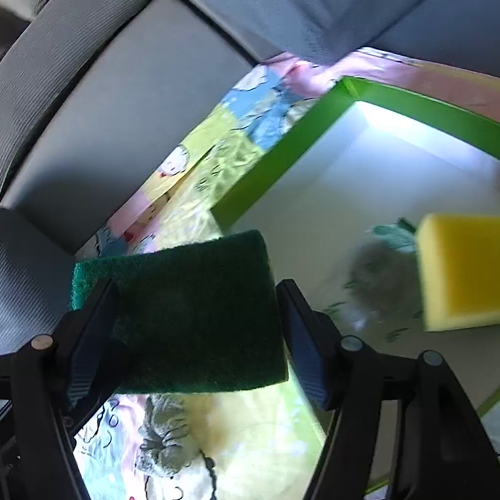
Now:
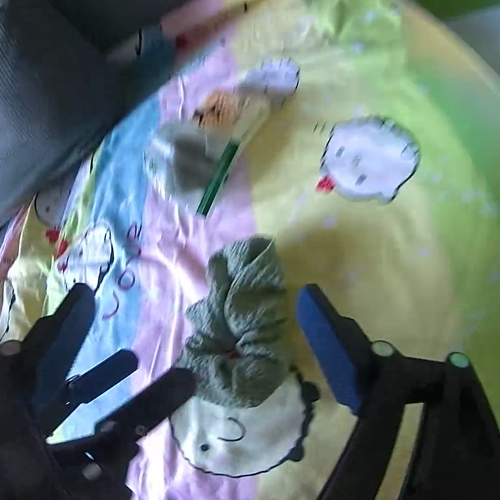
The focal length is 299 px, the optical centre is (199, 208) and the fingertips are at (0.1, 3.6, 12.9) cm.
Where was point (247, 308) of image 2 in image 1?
[162, 420]
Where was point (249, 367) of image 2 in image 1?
[166, 451]
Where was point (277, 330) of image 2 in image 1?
[182, 430]
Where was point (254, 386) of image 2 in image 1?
[170, 461]
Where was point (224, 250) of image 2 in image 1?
[150, 395]
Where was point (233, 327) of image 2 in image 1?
[158, 432]
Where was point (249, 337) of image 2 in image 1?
[168, 436]
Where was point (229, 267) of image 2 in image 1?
[152, 402]
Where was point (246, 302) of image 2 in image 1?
[161, 418]
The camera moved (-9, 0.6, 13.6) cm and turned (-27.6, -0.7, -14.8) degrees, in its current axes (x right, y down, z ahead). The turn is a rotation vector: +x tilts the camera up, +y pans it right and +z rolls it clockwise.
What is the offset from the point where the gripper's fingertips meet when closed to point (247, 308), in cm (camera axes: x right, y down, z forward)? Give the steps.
Same point in image 1: (162, 420)
Lens distortion: too large to triangulate
Depth: about 15.1 cm
Right of the camera: about 2.6 cm
Down from the camera: about 5.3 cm
From the fingertips = (right, down, depth) - fingertips = (2.6, 5.3, 15.1) - (0.1, 3.6, 12.9) = (2.5, 1.7, 2.2) cm
Would closing now pinch that exact spot? no
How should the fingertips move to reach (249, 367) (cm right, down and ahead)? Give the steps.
Same point in image 1: (166, 451)
Lens distortion: too large to triangulate
Depth: about 13.4 cm
Right of the camera: about 2.6 cm
Down from the camera: about 8.1 cm
From the fingertips = (right, down, depth) - fingertips = (2.6, 8.1, 13.4) - (0.1, 3.6, 12.9) = (2.5, 4.5, 0.5) cm
Would closing now pinch that exact spot? no
